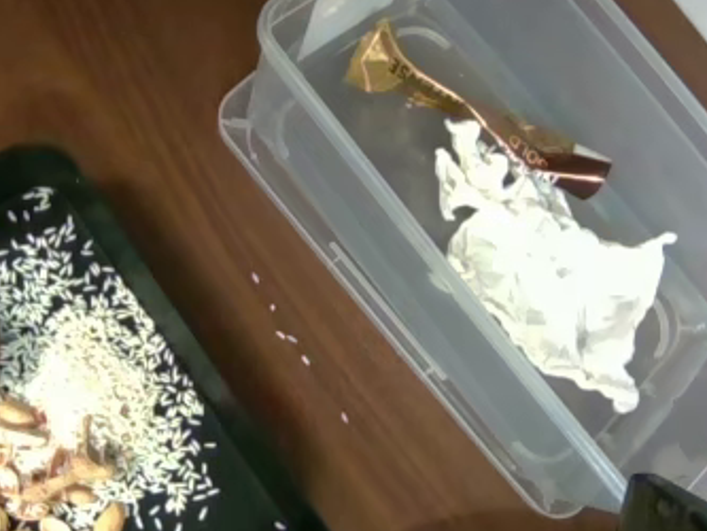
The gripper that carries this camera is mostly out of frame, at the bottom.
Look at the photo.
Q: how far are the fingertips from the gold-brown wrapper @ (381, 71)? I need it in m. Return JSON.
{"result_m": 0.370}
